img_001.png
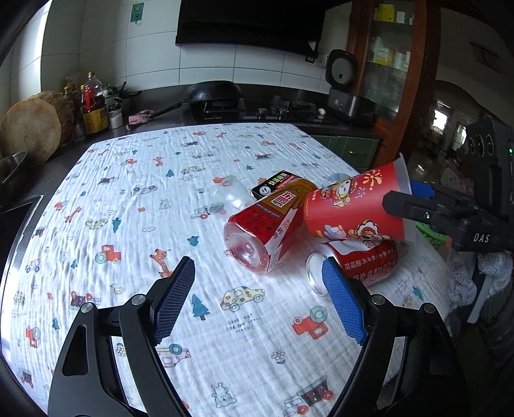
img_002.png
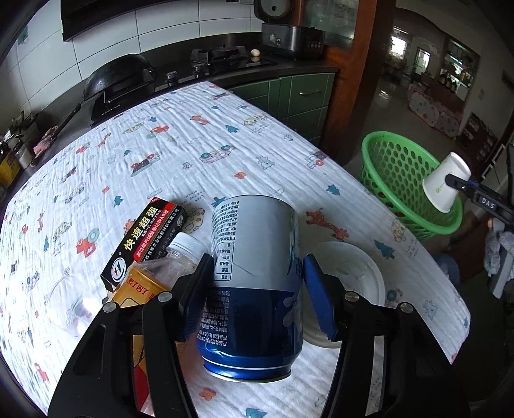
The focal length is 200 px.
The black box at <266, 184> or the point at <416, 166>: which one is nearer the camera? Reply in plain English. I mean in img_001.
Depth-wise, of the black box at <266, 184> and the point at <416, 166>, the nearer is the black box at <266, 184>.
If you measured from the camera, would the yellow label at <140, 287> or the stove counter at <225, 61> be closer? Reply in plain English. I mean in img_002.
Weighing the yellow label at <140, 287> against the stove counter at <225, 61> for camera distance, the nearer is the yellow label.
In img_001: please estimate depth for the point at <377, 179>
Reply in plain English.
In camera coordinates, the point at <377, 179> has a depth of 6.0 in.
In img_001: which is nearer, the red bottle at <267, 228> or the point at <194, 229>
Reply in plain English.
When the red bottle at <267, 228> and the point at <194, 229> are compared by distance to the camera, the closer is the red bottle at <267, 228>.
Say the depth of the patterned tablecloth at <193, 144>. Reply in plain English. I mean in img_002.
From the lens, the patterned tablecloth at <193, 144> is about 11.2 in away.
